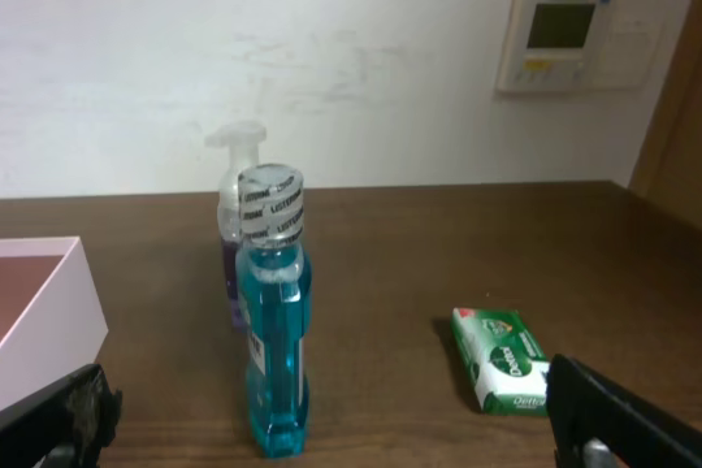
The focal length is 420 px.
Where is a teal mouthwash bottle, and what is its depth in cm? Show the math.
Position in the image: (272, 259)
Edge pixels: (243, 313), (310, 307)
Apparent size = sqrt((310 - 243)**2 + (313 - 307)**2) = 67 px
Physical size ~ 3.5 cm
Depth = focal length * physical size / apparent size = 420 * 3.5 / 67 = 21.9 cm
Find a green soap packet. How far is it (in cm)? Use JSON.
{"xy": [506, 362], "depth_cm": 29.0}
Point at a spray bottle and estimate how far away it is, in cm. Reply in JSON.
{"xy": [241, 135], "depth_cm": 59.0}
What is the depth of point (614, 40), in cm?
58.4
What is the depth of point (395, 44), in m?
0.56
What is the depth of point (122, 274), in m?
0.43
